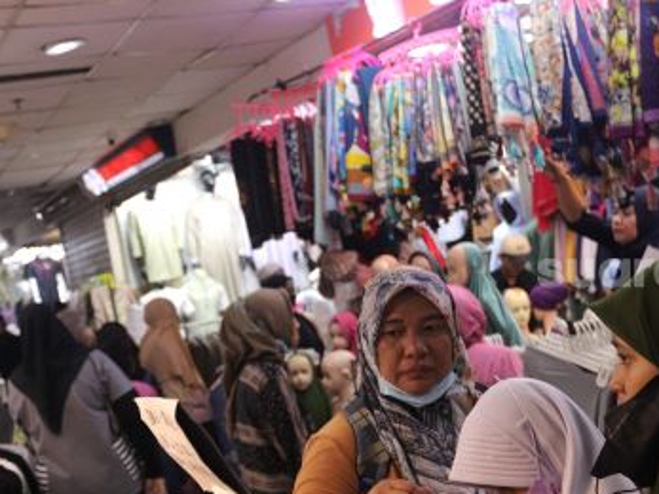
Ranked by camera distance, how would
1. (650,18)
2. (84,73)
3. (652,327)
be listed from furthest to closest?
(84,73)
(650,18)
(652,327)

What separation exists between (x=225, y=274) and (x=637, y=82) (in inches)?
253

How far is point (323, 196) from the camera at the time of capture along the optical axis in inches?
240

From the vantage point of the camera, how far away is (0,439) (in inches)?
227

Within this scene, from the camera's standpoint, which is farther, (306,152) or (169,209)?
(169,209)

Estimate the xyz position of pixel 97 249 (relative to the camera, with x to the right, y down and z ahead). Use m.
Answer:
(-3.06, 0.03, 13.05)

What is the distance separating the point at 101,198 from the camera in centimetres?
1202

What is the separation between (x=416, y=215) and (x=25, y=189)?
8951 mm

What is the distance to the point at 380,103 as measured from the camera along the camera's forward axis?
221 inches

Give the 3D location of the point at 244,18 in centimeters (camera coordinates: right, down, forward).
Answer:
(-57, -151, 664)

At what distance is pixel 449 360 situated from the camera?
7.71 ft

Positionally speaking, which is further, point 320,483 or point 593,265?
point 593,265

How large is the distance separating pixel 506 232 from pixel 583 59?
2332 millimetres

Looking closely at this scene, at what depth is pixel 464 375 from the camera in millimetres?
2409

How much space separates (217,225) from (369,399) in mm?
7728

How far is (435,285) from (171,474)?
3.84 metres

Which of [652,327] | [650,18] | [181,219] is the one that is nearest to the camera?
[652,327]

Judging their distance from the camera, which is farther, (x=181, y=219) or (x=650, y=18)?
(x=181, y=219)

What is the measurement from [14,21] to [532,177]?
3001 mm

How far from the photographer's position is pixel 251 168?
269 inches

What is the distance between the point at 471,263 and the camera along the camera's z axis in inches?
211

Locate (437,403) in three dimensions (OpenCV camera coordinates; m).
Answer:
(0.24, 0.36, 2.31)

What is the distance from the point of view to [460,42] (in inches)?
196
